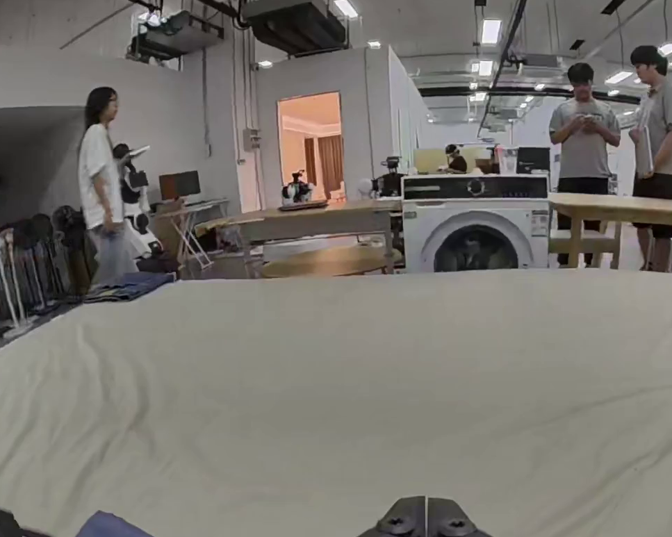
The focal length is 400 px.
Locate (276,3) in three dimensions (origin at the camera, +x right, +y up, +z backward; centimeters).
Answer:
(-100.6, 367.4, -478.1)

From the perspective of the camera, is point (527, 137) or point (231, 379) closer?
point (231, 379)

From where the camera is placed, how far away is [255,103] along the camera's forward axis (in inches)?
261.10

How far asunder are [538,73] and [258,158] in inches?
252.09

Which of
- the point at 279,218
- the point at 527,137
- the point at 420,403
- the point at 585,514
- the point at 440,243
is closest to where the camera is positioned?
the point at 585,514

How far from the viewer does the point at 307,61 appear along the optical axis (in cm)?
636.1

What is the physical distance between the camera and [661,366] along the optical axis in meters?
0.435

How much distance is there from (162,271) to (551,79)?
8.717 metres

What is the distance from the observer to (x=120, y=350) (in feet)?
2.538

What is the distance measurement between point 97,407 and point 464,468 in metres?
0.554

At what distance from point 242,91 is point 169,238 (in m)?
2.921

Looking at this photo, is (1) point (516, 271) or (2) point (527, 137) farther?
(2) point (527, 137)

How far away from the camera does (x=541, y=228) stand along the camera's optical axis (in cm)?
140.6

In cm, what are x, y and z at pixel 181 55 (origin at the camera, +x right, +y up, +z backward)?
(-276.3, 363.1, -598.3)

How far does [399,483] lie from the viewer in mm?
331

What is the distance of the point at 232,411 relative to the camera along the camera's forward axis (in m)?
0.501

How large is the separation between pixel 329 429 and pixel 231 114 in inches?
256.36

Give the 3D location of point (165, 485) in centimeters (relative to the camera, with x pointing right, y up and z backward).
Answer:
(-19.7, -22.1, -36.4)

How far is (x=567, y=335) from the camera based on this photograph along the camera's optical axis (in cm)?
59.5

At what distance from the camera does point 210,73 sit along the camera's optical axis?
6052 mm

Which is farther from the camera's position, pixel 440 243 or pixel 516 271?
pixel 440 243

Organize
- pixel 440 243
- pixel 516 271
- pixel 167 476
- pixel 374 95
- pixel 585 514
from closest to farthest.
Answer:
pixel 585 514 → pixel 167 476 → pixel 516 271 → pixel 440 243 → pixel 374 95

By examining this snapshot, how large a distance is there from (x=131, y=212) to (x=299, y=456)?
4.079m
